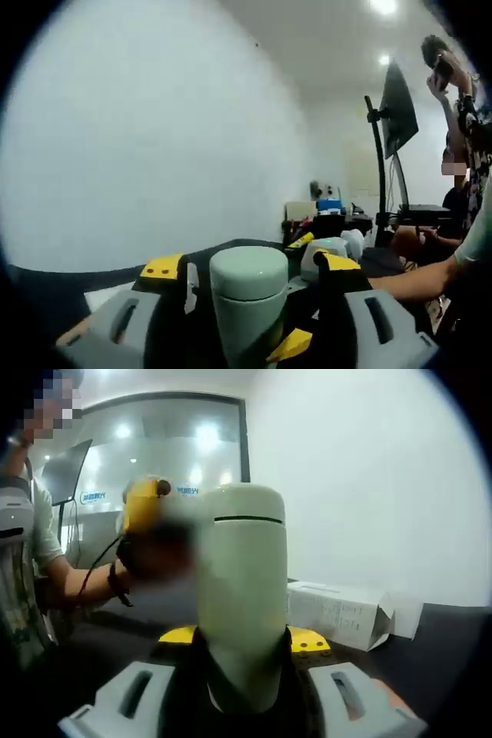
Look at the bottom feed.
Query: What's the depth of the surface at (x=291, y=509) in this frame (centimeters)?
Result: 67.8
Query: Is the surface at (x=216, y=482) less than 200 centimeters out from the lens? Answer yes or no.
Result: Yes
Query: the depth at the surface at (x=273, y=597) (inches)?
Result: 3.2
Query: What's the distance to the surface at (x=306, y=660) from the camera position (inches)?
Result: 2.5
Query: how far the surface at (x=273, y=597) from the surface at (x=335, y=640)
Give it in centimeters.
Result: 17.7
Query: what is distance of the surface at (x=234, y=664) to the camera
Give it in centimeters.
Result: 7.8
